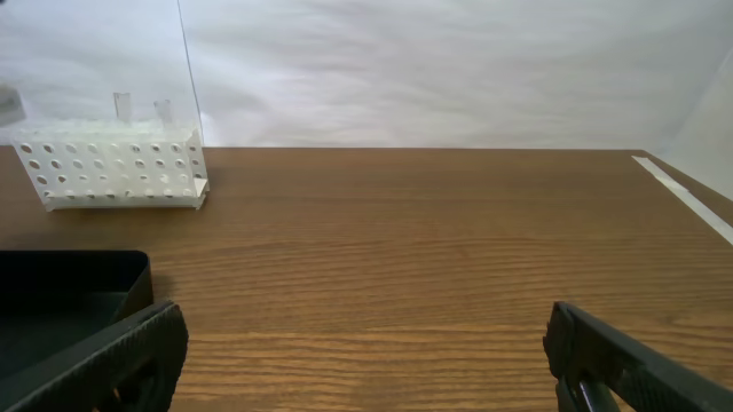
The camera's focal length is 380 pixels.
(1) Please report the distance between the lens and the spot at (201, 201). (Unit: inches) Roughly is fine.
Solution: 18 inches.
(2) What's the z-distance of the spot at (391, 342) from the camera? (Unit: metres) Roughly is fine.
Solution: 0.30 metres.
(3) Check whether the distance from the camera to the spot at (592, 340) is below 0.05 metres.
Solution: No.
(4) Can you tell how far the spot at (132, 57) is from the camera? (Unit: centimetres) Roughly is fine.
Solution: 53 centimetres.
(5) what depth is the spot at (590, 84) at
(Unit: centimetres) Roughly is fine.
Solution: 60 centimetres.
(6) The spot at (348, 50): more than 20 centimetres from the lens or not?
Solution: Yes.
